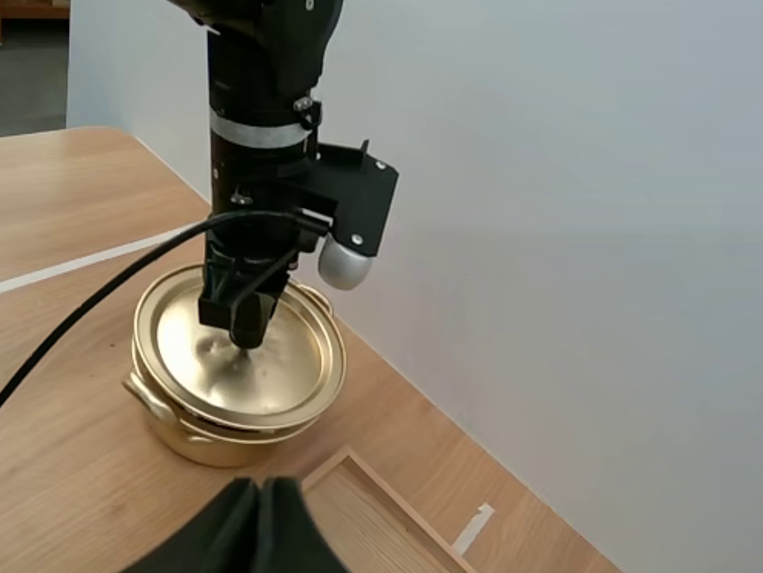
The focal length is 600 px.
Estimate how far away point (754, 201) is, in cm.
40.5
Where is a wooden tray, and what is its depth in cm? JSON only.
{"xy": [383, 541], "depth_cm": 49.0}
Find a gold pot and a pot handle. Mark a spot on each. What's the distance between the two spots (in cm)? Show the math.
Gold pot: pixel (223, 402), depth ≈ 43.8 cm
Pot handle: pixel (134, 385), depth ≈ 40.7 cm
Difference across the image ≈ 5.8 cm
Depth difference = 43.8 - 40.7 = 3.1 cm
Distance = √(difference across the image² + depth difference²) = √(5.8² + 3.1²) = 6.6 cm
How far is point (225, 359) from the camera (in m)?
0.46
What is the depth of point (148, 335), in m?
0.44
